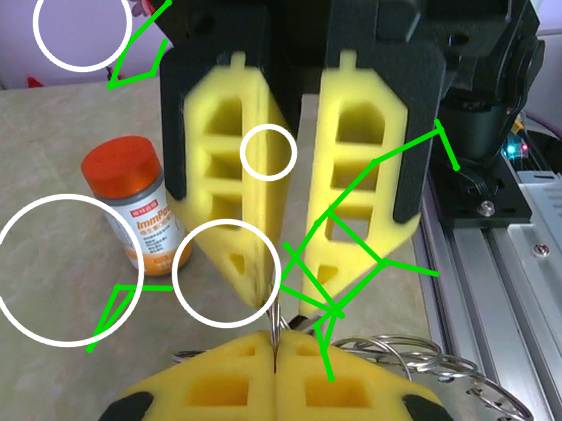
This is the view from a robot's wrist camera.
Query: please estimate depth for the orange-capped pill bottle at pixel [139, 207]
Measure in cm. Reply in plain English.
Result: The scene depth at the orange-capped pill bottle at pixel [139, 207] is 27.9 cm.
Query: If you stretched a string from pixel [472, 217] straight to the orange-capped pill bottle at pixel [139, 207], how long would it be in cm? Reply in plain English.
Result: The distance separating pixel [472, 217] and the orange-capped pill bottle at pixel [139, 207] is roughly 26.1 cm.
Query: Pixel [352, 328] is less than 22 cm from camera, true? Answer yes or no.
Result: no
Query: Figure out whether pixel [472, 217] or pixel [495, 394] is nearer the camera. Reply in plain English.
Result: In this photo, of pixel [495, 394] and pixel [472, 217], the one closer to the camera is pixel [495, 394].
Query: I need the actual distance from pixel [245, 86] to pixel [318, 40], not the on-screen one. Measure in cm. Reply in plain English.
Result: Going straight from pixel [245, 86] to pixel [318, 40] covers 3.4 cm.
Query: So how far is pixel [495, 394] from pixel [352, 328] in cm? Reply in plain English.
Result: The direct distance between pixel [495, 394] and pixel [352, 328] works out to 9.0 cm.
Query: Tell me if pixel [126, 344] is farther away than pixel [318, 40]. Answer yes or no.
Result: yes
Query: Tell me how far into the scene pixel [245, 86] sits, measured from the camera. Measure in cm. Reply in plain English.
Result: Pixel [245, 86] is at a depth of 9.4 cm.
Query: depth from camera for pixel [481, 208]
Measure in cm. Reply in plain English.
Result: The image puts pixel [481, 208] at a depth of 33.0 cm.
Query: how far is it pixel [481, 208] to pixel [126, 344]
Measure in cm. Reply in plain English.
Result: From pixel [481, 208] to pixel [126, 344] it is 29.6 cm.
